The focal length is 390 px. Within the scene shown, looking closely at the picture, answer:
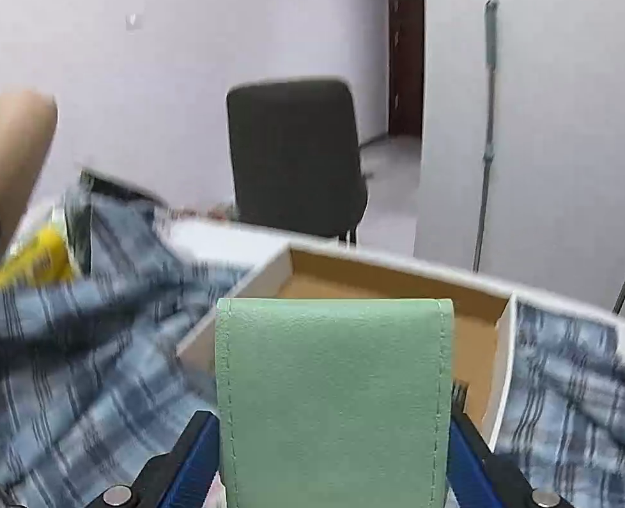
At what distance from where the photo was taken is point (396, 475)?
0.099 m

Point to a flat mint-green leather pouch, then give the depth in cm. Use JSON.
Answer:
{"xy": [333, 438], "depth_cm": 10.3}

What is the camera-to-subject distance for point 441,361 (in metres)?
0.105

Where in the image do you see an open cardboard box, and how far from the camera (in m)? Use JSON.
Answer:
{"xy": [392, 278], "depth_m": 0.387}

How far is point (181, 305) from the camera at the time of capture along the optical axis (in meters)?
0.369

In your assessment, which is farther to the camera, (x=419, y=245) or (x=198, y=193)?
(x=198, y=193)

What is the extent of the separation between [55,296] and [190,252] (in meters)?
0.229

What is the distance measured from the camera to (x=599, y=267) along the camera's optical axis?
1.138 m

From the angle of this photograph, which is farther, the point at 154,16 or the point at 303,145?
the point at 154,16

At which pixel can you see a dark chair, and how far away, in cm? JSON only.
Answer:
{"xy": [293, 157], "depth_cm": 111.9}

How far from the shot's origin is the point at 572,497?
191 mm

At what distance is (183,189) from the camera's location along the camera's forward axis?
2.120 meters

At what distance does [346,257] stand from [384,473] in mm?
310

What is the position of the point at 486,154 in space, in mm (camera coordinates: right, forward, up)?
(586, 1232, 360)

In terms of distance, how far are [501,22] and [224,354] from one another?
4.441 ft

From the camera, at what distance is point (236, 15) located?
6.693 ft

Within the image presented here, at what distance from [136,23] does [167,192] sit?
941 mm

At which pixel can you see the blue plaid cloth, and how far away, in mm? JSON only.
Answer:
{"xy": [40, 374], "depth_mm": 313}

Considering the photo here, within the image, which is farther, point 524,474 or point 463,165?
point 463,165

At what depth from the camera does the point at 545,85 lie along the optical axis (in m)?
1.020

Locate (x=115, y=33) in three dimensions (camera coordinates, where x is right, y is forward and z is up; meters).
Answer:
(-0.905, 1.458, 1.065)
